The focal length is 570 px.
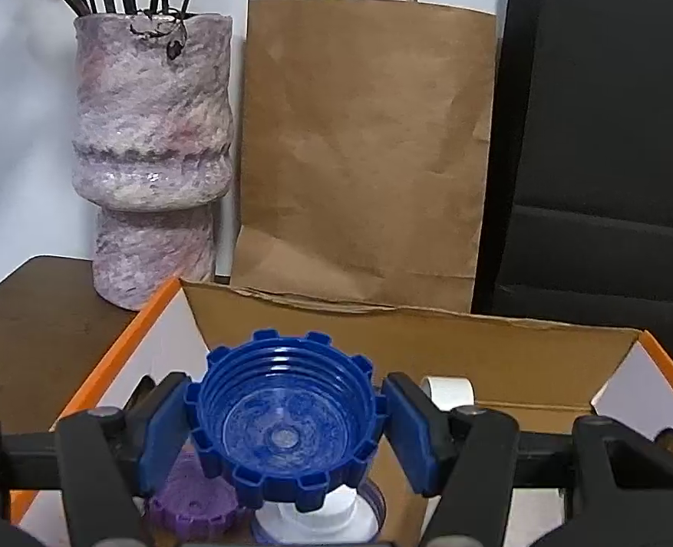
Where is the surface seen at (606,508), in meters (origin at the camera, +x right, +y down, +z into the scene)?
(0.037, 0.032, 0.068)

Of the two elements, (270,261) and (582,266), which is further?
(270,261)

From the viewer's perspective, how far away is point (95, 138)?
390 mm

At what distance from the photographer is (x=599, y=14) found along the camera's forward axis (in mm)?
361

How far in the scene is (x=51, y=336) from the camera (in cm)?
40.9

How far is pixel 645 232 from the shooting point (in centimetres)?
41.6

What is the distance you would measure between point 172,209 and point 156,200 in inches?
0.60

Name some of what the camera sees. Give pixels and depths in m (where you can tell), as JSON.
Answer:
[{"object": "black paper bag", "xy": [631, 140], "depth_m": 0.392}, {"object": "purple cap", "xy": [189, 509], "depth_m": 0.255}, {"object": "white lid", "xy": [316, 520]}, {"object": "blue plastic cap", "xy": [289, 424], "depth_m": 0.147}, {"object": "open cardboard box", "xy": [447, 340], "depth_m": 0.376}, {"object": "brown paper bag", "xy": [362, 148], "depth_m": 0.448}]

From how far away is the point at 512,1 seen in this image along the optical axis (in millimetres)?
422

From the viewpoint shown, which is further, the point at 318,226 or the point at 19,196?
the point at 19,196

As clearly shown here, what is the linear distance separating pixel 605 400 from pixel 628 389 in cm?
2.6

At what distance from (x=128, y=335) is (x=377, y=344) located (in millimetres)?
165

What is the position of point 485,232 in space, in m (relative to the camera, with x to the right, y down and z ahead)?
(0.126, -0.033, 0.472)

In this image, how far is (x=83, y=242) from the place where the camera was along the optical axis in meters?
0.563

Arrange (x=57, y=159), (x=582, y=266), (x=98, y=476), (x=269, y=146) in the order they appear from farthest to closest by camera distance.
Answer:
(x=57, y=159) → (x=269, y=146) → (x=582, y=266) → (x=98, y=476)

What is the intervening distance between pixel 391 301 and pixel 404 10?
23.5cm

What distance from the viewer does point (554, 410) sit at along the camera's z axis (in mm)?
390

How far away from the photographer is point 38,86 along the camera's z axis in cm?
50.0
